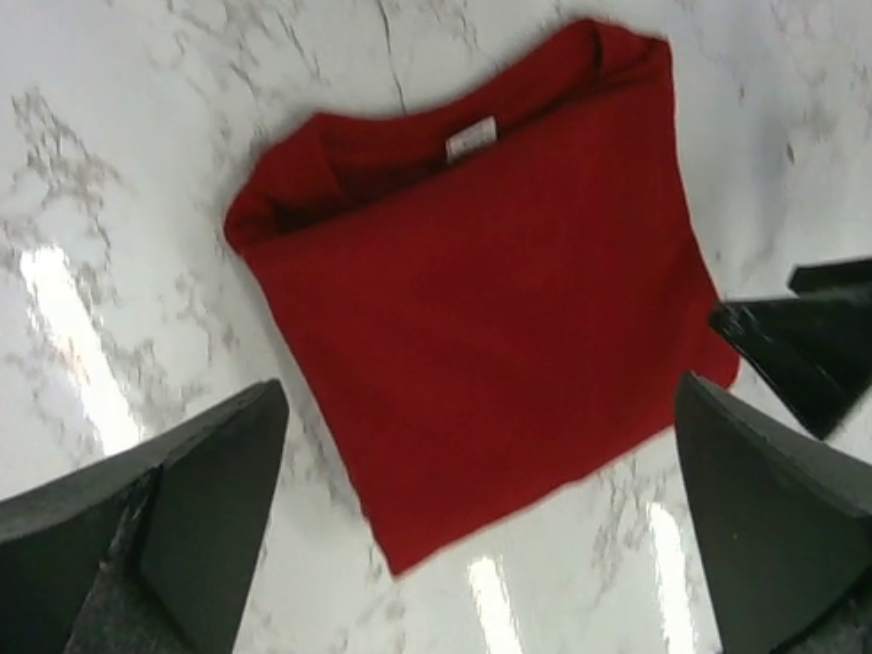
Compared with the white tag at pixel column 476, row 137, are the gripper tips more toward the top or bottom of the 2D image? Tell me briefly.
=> The gripper tips are closer to the bottom edge than the white tag at pixel column 476, row 137.
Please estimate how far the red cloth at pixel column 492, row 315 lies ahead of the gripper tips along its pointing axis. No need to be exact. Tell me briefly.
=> 13 cm forward.
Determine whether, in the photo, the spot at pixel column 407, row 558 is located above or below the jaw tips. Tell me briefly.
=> The spot at pixel column 407, row 558 appears below the jaw tips in the photo.
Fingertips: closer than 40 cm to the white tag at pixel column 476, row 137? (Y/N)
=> Y
